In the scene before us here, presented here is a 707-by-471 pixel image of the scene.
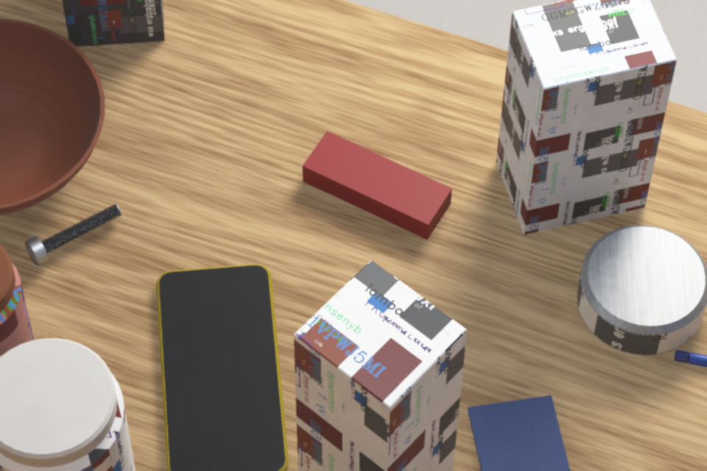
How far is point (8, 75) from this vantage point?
1508mm

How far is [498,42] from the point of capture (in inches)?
102.23

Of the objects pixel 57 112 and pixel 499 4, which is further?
pixel 499 4

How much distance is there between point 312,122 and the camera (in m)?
1.507

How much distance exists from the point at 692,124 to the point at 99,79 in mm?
418

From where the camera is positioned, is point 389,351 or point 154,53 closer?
point 389,351

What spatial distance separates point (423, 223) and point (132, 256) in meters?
0.199

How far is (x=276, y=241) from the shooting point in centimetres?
145.1

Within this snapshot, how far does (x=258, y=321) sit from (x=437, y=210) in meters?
0.145

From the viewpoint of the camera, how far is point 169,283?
142.2 centimetres

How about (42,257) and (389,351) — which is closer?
(389,351)

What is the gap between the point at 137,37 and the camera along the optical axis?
5.046 feet

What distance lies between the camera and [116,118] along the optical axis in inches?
59.35

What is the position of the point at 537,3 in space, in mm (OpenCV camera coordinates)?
(228, -287, 2631)

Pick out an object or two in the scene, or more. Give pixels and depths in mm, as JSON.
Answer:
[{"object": "can", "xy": [643, 290], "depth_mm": 1390}, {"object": "block", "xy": [377, 185], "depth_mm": 1454}]

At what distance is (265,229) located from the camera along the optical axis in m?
1.457

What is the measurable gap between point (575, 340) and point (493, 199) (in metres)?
0.124

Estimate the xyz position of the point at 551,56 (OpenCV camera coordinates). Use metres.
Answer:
(0.124, -0.112, 1.330)
